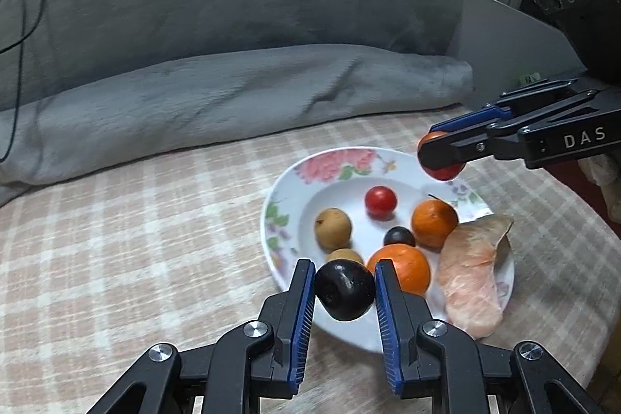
Between the grey blanket seen at (177, 104) and the cherry tomato seen at (381, 201), what's the distance? Report lengths in m. A rough figure will do. Use a full sentence.
=> Measured in 3D, the distance from the grey blanket seen at (177, 104) to the cherry tomato seen at (381, 201) is 0.20 metres.
How far is the plate seen at (332, 178) from me, looking through this camera? Report lengths in m. A rough figure will do. Use a full sentence.
=> The range from the camera to the plate seen at (332, 178) is 0.25 metres.
